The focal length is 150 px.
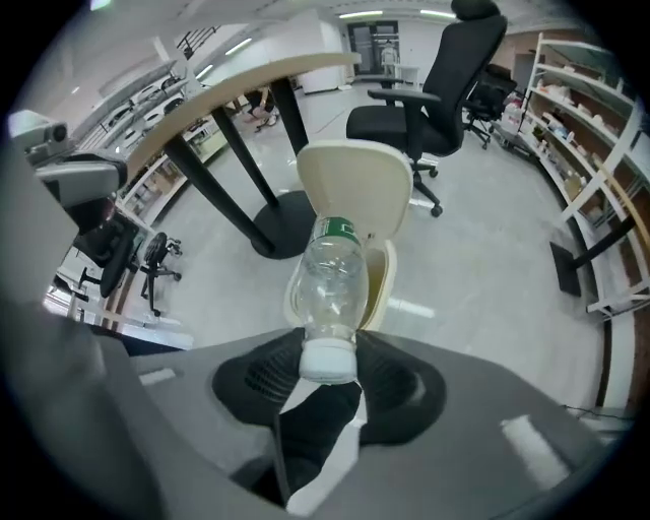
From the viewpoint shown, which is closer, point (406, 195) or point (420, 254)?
point (406, 195)

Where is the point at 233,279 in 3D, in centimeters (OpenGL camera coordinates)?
(-56.7, -13.0, -80.3)

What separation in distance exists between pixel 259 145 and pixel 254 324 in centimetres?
231.1

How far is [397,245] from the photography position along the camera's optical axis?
2.383 feet

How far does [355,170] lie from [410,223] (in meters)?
0.678

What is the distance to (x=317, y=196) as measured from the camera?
0.862 ft

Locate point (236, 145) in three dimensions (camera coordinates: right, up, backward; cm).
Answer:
(-47.8, 56.8, -60.5)

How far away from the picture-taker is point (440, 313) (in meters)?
0.543

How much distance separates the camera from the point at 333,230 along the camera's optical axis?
0.449 feet

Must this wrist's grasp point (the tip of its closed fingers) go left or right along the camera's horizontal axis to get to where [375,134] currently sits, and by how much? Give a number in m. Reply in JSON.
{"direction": "right", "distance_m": 0.187}

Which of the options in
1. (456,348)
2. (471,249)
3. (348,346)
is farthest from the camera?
(471,249)

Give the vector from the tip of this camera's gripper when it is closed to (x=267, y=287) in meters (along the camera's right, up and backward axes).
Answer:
(-0.312, -0.102, -0.634)

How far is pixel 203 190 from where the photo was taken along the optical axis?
0.412 meters

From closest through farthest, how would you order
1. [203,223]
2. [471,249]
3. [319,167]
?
[319,167] → [471,249] → [203,223]

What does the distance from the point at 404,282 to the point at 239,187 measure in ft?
5.106

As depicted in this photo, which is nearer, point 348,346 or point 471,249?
point 348,346

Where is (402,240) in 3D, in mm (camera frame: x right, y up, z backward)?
(365, 88, -729)

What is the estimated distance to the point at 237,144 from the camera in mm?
604

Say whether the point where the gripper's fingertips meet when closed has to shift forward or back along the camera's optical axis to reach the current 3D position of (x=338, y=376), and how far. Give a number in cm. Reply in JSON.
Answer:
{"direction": "back", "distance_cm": 2.9}

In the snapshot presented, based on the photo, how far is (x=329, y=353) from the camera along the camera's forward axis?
8.2 centimetres

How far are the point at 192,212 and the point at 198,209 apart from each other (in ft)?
0.318

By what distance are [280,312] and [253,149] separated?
2226mm

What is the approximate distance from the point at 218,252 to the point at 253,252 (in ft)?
1.035

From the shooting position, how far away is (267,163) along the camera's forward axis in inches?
56.16

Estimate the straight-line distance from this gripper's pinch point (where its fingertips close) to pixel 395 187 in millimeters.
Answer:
225

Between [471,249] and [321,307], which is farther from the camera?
[471,249]

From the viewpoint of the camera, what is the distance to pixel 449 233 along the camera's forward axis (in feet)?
2.270
